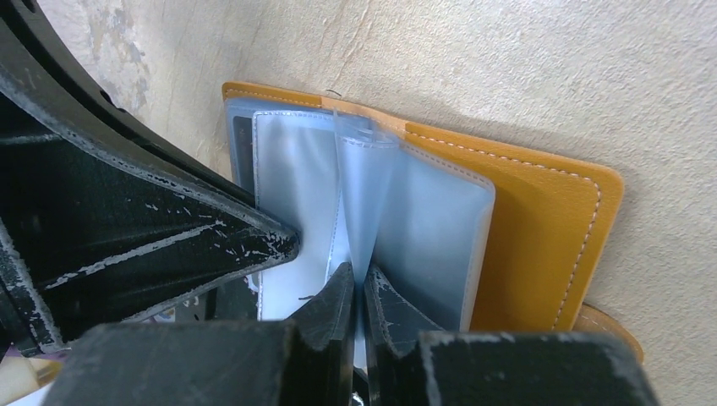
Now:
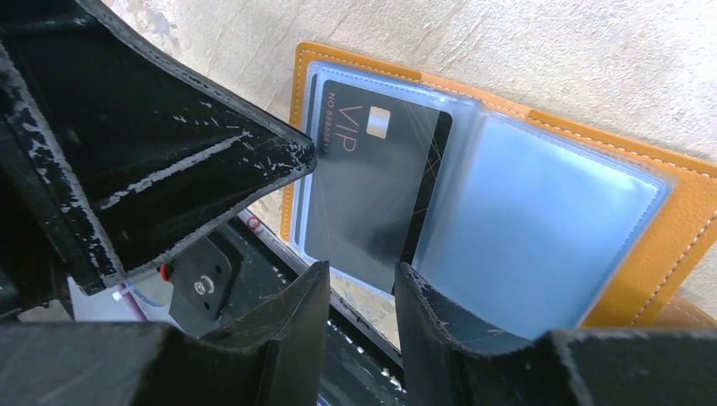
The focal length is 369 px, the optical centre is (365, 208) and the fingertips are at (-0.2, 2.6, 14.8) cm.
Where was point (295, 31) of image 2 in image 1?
[226, 44]
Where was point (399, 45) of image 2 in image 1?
[306, 45]
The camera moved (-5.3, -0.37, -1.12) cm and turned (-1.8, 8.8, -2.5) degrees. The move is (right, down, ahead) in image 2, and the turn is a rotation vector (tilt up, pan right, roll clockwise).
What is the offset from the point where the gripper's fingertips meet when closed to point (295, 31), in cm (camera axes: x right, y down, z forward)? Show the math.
Match in image 1: (226, 44)
Lens distortion: small
Corrected for the turn = (226, 44) rotated by (1.8, -8.8, 2.5) degrees = (162, 9)
Disparity in x = 162 − 295 = -133 px
Pixels from centre = 162 − 365 = -203 px
Depth = (focal length × move right − pixels from centre × move ahead) ÷ disparity = (369 × (-5.3) − (-203) × (-1.12)) ÷ (-133) = (-1955.7 − 227.36) ÷ (-133) = -2183.06 ÷ (-133) = 16.4 cm
Right of the camera = (x − centre x) × depth ÷ focal length = (295 − 365) × 16.4 ÷ 369 = -3.1 cm
Down from the camera = (y − centre y) × depth ÷ focal length = (31 − 208) × 16.4 ÷ 369 = -7.9 cm
Offset = (right, down, depth) − fingertips = (-3.1, -7.9, 16.4) − (-0.2, 2.6, 14.8) = (-2.9, -10.5, 1.6) cm
Would the fingertips close on that exact spot? no
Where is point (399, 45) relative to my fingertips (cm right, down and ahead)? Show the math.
Match in image 1: (306, 45)
Lens distortion: small
Corrected for the turn = (306, 45) rotated by (1.8, -8.8, 2.5) degrees = (253, 21)
Disparity in x = 253 − 399 = -146 px
Pixels from centre = 253 − 365 = -112 px
Depth = (focal length × move right − pixels from centre × move ahead) ÷ disparity = (369 × (-5.3) − (-112) × (-1.12)) ÷ (-146) = (-1955.7 − 125.44) ÷ (-146) = -2081.14 ÷ (-146) = 14.3 cm
Right of the camera = (x − centre x) × depth ÷ focal length = (399 − 365) × 14.3 ÷ 369 = 1.3 cm
Down from the camera = (y − centre y) × depth ÷ focal length = (45 − 208) × 14.3 ÷ 369 = -6.3 cm
Offset = (right, down, depth) − fingertips = (1.3, -6.3, 14.3) − (-0.2, 2.6, 14.8) = (1.5, -8.9, -0.5) cm
Would the fingertips close on that exact spot? no
